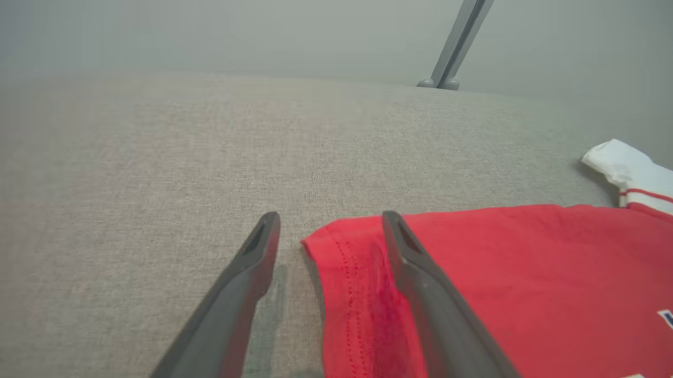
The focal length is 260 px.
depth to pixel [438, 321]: 6.2 centimetres
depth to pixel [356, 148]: 21.1 centimetres
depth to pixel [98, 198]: 15.6 centimetres
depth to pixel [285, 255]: 14.5 centimetres
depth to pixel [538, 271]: 15.6 centimetres
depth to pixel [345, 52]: 52.9 centimetres
